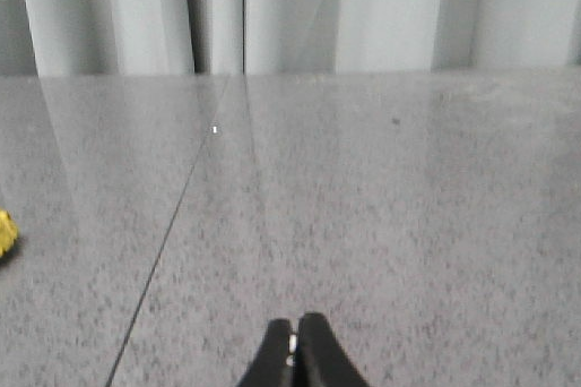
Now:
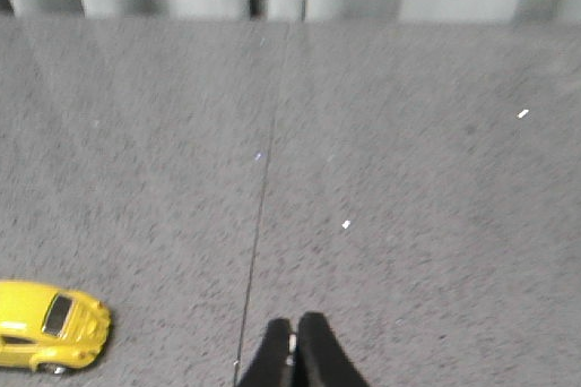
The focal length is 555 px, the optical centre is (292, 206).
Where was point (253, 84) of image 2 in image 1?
[193, 105]
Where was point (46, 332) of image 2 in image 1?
out of view
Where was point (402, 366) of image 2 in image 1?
[337, 253]
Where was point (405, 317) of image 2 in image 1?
[339, 224]
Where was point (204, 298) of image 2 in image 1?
[126, 222]
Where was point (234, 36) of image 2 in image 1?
[177, 83]
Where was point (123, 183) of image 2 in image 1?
[52, 159]
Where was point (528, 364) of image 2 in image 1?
[467, 246]
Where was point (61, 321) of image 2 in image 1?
out of view
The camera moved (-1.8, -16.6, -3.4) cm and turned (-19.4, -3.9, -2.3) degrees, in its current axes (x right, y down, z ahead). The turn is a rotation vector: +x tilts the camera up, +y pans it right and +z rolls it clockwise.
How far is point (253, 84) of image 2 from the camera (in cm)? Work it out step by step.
Same point in image 1: (193, 105)
Lens distortion: small
Corrected for the turn = (193, 105) rotated by (19.4, 3.9, 2.3) degrees = (230, -112)
Parallax in y = -112 - 84 = -196 px
Pixels from centre = -112 - 206 = -318 px
Depth = (focal length · move down - pixels from centre · move ahead) / parallax = (555 · (-16.6) - (-318) · (-3.4)) / (-196) = (-9213 - 1081.2) / (-196) = -10294.2 / (-196) = 52.5 cm
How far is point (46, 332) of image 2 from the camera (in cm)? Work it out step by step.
Same point in image 1: out of view, so can't triangulate
Depth by eye ≈ 30.9 cm
